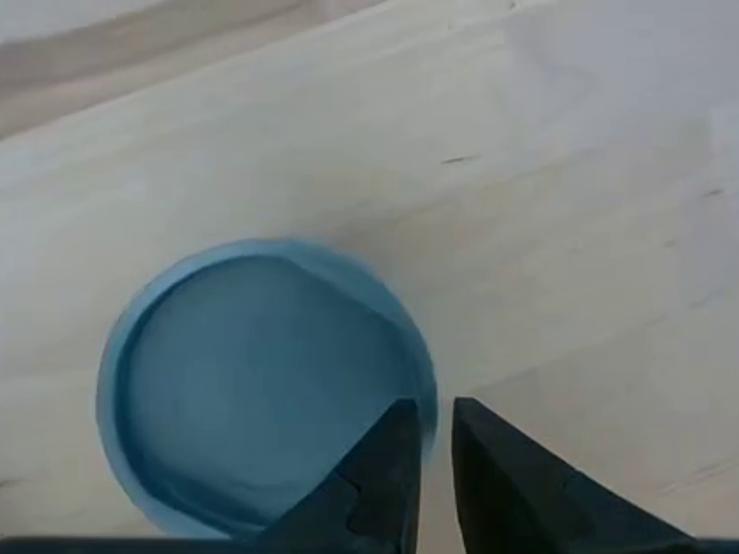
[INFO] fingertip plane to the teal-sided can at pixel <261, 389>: 1.9 cm
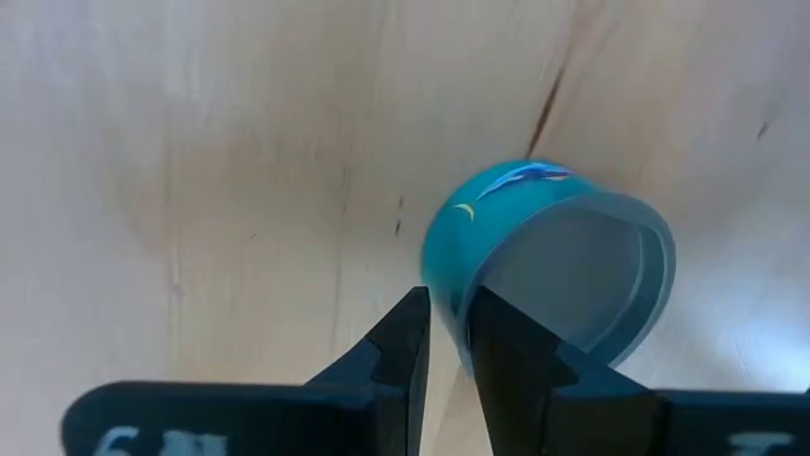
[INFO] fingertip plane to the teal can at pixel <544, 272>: 2.3 cm
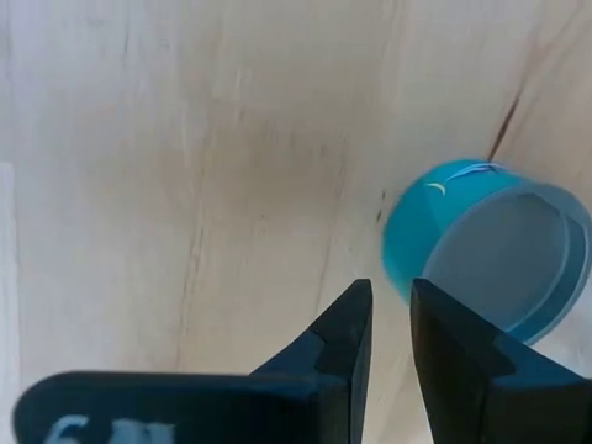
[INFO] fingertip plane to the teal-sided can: 2.6 cm
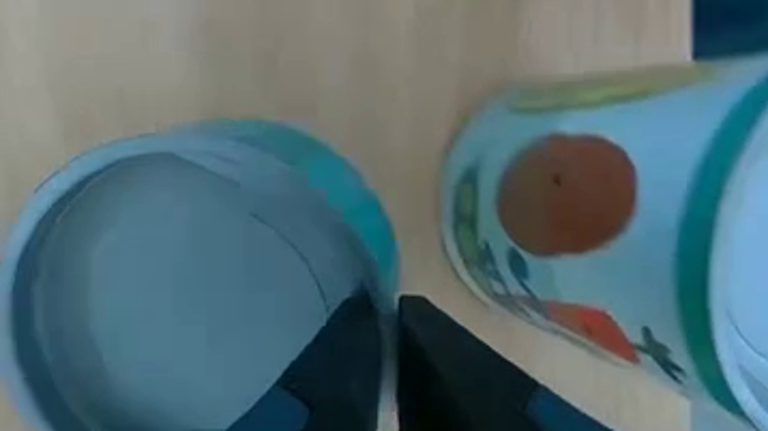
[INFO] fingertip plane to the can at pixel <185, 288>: 1.2 cm
